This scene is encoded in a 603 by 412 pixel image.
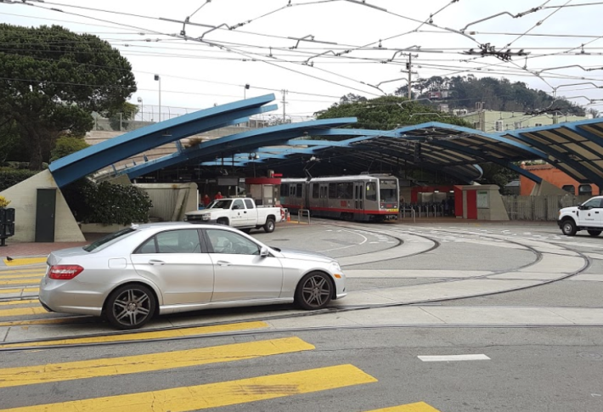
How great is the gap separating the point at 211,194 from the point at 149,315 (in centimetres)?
4076

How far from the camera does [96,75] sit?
35.6 metres

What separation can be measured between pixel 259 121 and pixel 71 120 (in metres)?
16.0

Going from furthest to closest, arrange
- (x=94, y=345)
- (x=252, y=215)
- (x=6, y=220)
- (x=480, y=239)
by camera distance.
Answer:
(x=252, y=215)
(x=480, y=239)
(x=6, y=220)
(x=94, y=345)

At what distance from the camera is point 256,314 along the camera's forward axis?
830 cm

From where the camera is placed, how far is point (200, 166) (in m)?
46.5

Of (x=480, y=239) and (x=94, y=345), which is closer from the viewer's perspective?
(x=94, y=345)

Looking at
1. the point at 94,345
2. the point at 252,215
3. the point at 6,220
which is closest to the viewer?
the point at 94,345

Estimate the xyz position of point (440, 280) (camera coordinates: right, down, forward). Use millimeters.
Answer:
(3032, 1632, 11977)

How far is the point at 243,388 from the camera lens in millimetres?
5156

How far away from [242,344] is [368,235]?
19.4 metres

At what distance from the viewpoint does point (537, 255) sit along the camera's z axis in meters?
17.5

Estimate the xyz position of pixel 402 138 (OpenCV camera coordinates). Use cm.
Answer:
(644, -431, 3481)

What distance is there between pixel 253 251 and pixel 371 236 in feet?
56.9

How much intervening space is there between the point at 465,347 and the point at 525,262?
9.83m

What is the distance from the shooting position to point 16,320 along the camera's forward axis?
7.96 m

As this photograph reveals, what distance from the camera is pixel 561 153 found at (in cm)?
3572

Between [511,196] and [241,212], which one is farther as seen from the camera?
[511,196]

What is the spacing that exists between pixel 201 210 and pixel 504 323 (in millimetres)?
21197

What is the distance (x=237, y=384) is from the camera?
5.27 meters

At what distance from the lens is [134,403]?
15.7ft

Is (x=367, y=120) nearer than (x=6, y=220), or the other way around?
(x=6, y=220)

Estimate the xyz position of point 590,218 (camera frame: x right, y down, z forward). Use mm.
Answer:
(12686, 559, 24062)
